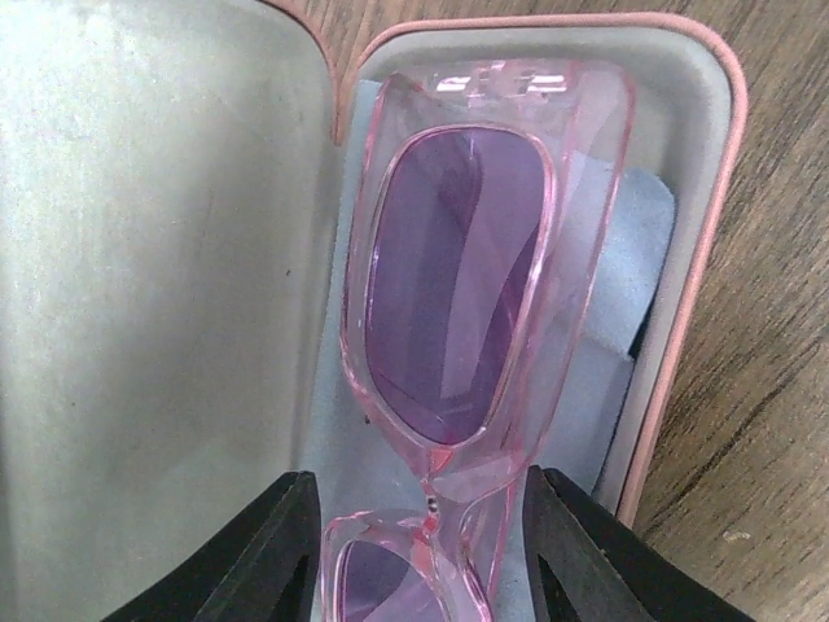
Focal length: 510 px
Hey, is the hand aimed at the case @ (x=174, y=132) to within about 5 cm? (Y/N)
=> N
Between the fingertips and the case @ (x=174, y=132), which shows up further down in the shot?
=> the fingertips
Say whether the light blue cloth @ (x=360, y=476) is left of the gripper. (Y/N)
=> Y
